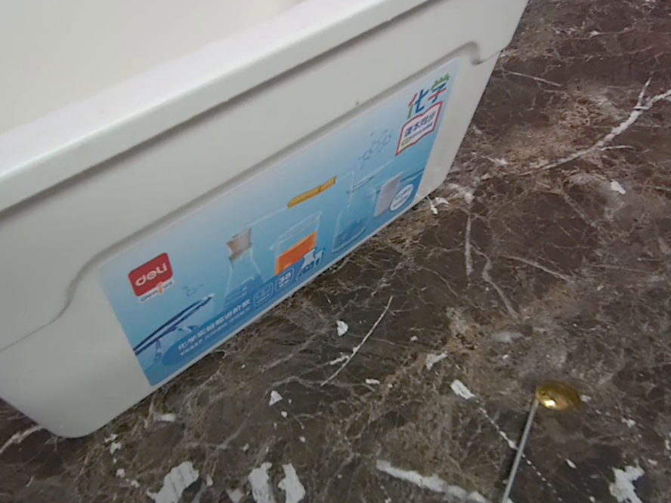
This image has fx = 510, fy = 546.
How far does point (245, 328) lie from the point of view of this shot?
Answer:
roughly 27.9 centimetres
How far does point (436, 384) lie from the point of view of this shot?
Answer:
roughly 26.8 centimetres
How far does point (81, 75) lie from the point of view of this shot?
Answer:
roughly 31.2 centimetres
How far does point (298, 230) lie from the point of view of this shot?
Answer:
roughly 23.4 centimetres
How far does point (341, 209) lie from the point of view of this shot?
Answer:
roughly 25.1 centimetres
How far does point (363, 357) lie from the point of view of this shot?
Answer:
roughly 27.4 centimetres
